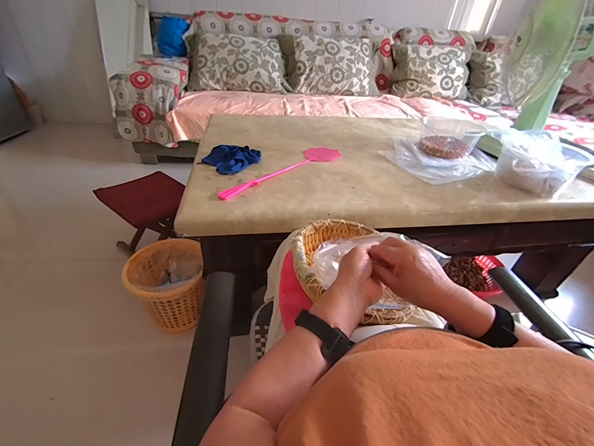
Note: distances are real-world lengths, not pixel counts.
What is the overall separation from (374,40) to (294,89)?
800 millimetres

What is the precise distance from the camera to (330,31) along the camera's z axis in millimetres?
2302

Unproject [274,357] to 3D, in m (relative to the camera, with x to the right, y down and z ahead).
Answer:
(-0.024, 0.149, 0.311)

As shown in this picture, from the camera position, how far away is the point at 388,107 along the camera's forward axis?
2.035 meters

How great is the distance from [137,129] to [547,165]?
1.987 m

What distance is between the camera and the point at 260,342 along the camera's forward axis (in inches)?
22.85

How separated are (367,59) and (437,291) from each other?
2.416 metres

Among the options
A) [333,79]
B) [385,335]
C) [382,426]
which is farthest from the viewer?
[333,79]

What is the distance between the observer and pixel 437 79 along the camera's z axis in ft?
7.705

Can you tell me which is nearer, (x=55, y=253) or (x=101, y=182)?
(x=55, y=253)

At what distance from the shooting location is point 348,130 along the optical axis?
4.208 feet

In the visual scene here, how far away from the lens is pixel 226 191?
2.393 feet

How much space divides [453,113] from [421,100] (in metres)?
0.334

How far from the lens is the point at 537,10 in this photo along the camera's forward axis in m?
0.931

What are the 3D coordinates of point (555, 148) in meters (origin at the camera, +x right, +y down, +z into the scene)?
(0.768, -0.222, 0.835)

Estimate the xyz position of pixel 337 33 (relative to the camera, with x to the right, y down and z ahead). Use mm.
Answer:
(331, -1549, 2302)

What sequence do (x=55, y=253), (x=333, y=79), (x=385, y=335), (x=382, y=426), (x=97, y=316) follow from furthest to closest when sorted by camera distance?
(x=333, y=79) > (x=55, y=253) > (x=97, y=316) > (x=385, y=335) > (x=382, y=426)

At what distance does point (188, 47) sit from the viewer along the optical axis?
2.173 metres

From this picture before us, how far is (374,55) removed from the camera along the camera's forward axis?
2397 mm

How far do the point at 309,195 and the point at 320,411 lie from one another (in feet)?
2.001

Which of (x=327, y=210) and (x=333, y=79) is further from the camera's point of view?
(x=333, y=79)

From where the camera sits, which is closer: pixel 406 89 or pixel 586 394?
pixel 586 394
